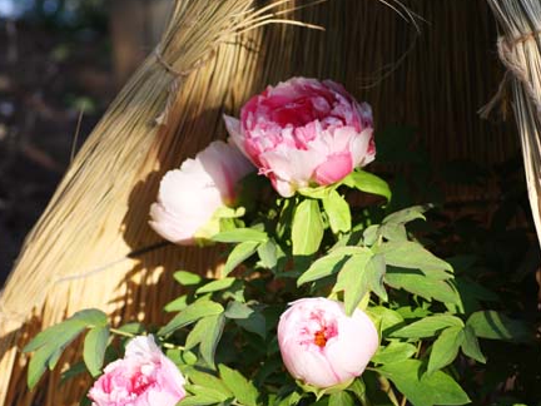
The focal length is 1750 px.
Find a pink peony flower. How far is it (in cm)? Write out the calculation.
Position in the image: (304, 133)
Edges: (228, 132), (372, 135)
Size in pixels = sqrt((372 - 228)^2 + (135 - 132)^2) = 144 px
Actual size ≈ 11.9 cm
Distance from the camera = focal length * actual size / size in pixels = 1750 * 11.9 / 144 = 144.6 cm
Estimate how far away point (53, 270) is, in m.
1.628
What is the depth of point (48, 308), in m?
1.655
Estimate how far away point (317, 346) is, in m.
1.342
